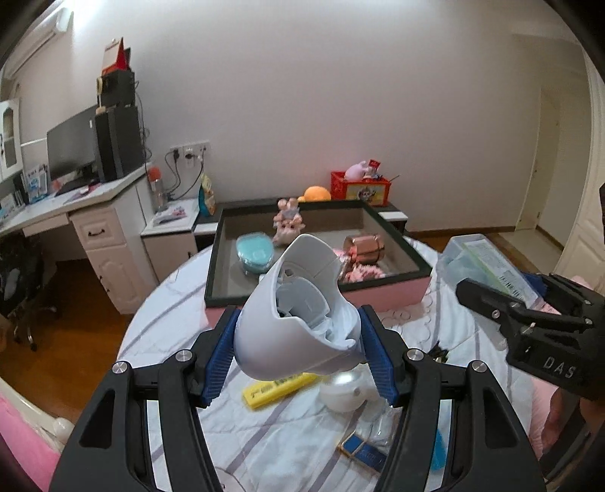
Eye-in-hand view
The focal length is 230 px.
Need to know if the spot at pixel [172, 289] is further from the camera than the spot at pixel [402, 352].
yep
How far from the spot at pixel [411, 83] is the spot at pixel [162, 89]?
about 1556 millimetres
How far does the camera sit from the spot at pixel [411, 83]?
about 1130 millimetres
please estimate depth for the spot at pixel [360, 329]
about 94 millimetres
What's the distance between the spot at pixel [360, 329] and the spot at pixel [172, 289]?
about 298 millimetres
